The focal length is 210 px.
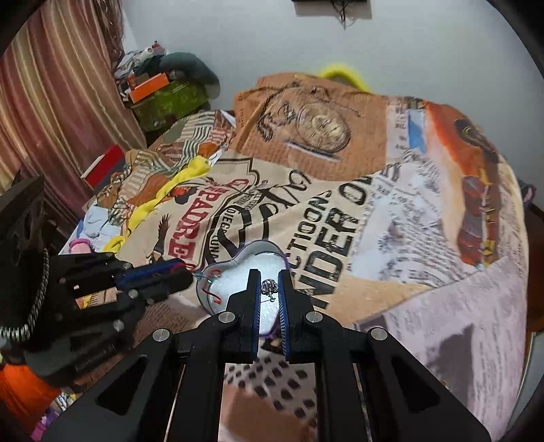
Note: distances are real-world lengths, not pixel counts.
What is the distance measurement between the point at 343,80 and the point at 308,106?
32.53 inches

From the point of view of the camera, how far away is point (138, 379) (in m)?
0.05

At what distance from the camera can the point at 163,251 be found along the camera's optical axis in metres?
0.27

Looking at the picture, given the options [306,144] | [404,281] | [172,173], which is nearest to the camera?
[404,281]

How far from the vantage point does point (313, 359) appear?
2.62 inches

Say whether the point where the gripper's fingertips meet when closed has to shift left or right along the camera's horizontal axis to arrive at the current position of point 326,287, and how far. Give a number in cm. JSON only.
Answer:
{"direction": "right", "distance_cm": 6.3}

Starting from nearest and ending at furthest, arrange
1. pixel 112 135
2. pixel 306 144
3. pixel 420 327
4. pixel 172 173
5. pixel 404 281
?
pixel 420 327, pixel 404 281, pixel 306 144, pixel 172 173, pixel 112 135

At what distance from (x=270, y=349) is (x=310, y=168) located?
0.34 m

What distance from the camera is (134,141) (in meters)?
1.39

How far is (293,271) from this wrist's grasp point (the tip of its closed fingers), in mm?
108

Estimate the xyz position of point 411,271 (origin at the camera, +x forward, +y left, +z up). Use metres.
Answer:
(0.170, -0.147, -0.047)

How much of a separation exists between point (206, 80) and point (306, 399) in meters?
1.72

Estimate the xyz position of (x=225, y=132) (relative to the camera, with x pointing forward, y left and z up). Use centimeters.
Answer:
(83.0, 17.2, 39.7)

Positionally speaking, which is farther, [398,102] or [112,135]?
[112,135]

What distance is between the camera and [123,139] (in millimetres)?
1315

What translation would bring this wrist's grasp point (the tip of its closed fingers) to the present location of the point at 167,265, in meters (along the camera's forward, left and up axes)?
(0.020, 0.077, 0.005)

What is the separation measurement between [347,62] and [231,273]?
1.24 metres

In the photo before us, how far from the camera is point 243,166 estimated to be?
44.6 centimetres

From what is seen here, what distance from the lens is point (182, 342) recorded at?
0.221 ft

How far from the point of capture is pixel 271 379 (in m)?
0.14

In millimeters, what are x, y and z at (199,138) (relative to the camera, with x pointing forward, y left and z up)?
(851, 294, 383)

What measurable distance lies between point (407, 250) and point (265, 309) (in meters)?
0.16

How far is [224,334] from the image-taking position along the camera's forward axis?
0.07 m

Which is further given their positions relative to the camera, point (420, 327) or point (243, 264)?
point (243, 264)

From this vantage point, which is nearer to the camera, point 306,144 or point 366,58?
point 306,144

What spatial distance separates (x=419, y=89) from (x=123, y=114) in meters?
2.05

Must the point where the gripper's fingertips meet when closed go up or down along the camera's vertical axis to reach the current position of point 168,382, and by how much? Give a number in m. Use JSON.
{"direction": "down", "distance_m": 0.018}
